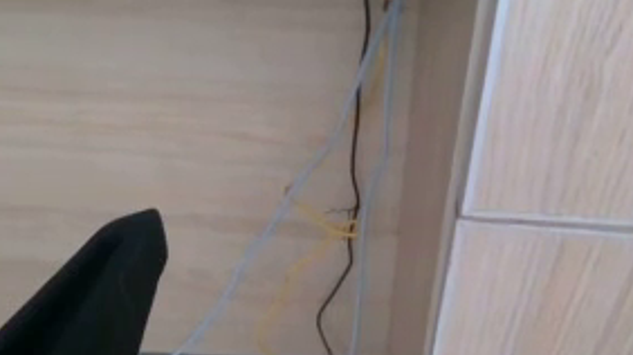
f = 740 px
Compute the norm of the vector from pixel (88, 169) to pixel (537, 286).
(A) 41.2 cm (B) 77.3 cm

B

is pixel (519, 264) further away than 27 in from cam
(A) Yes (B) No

B

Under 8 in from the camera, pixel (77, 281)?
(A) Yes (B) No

A

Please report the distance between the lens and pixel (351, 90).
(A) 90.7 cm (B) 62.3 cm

A

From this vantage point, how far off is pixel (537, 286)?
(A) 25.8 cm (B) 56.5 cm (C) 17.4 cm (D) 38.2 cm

D

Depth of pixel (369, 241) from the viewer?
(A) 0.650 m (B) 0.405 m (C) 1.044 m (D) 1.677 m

C

